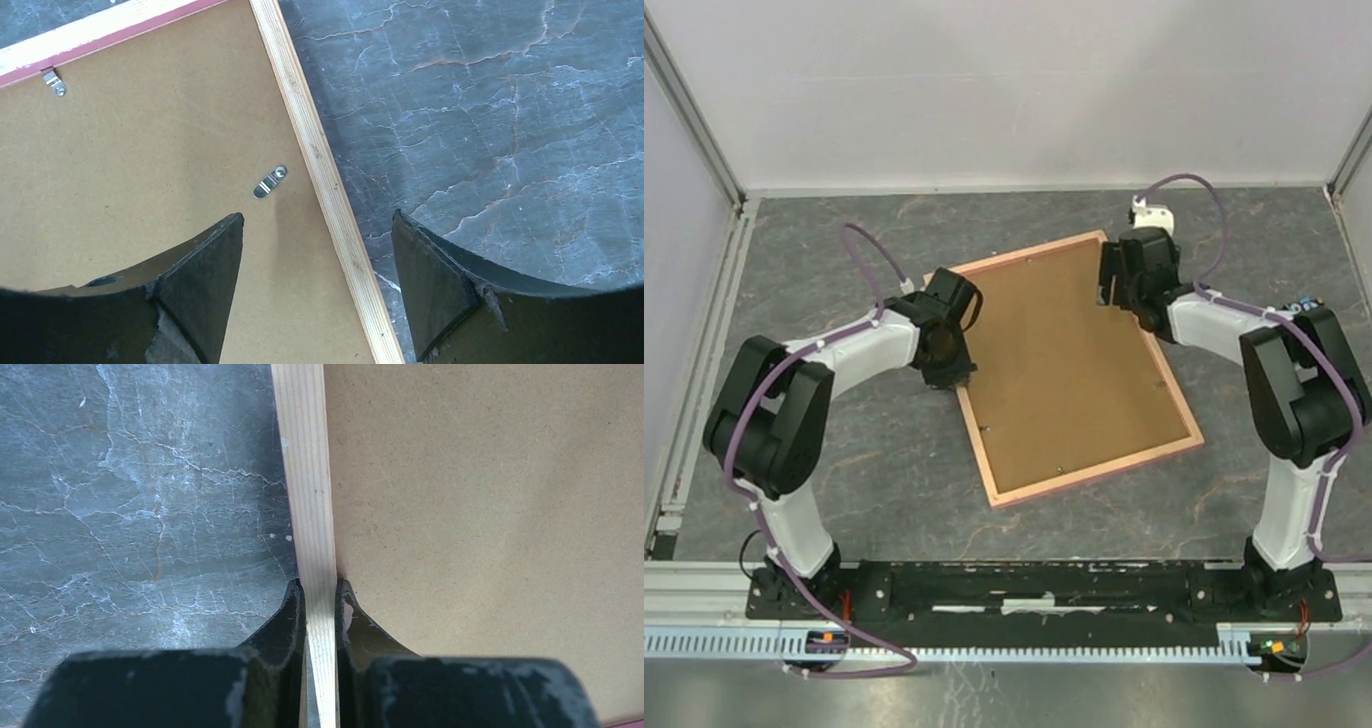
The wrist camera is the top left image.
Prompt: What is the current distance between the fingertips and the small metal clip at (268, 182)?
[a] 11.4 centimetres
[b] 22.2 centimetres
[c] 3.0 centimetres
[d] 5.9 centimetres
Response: d

